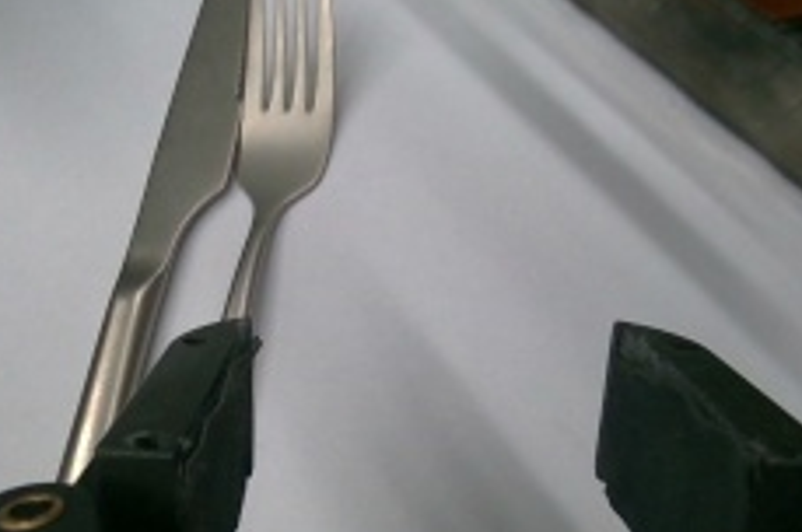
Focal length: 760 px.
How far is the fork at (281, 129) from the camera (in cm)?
19.0
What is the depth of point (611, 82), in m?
0.178
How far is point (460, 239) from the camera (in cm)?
17.0
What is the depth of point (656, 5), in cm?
16.0
